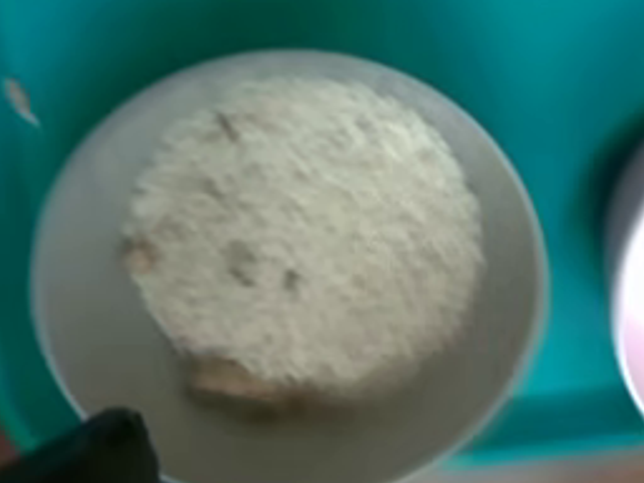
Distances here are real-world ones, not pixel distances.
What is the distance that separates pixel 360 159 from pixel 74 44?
81 millimetres

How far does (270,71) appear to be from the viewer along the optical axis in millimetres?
218

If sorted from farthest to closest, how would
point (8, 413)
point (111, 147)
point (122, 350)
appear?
point (8, 413) → point (122, 350) → point (111, 147)

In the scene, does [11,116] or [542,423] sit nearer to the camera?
[11,116]

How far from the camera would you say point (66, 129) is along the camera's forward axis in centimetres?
24.1

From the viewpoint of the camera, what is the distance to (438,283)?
0.773 ft

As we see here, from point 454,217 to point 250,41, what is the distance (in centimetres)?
7.4

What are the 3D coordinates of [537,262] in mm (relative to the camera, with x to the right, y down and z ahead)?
(54, 6, 203)

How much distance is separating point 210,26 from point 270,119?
1.17 inches

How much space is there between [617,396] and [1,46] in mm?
212

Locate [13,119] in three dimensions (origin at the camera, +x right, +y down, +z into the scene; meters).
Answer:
(-0.080, -0.033, 0.240)

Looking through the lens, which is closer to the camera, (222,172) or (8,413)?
(222,172)

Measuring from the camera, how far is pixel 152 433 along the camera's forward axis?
22.7 centimetres

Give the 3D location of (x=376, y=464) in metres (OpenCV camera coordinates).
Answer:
(0.016, 0.060, 0.230)

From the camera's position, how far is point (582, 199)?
0.799ft

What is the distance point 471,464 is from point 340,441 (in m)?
0.050

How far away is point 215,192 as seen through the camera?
0.773 ft

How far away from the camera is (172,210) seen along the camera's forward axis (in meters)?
0.238

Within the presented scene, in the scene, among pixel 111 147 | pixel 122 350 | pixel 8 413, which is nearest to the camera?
pixel 111 147

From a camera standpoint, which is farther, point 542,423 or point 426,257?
point 542,423

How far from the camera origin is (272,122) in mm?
229

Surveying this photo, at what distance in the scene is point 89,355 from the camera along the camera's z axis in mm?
221

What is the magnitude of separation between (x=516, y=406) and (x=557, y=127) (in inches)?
3.77
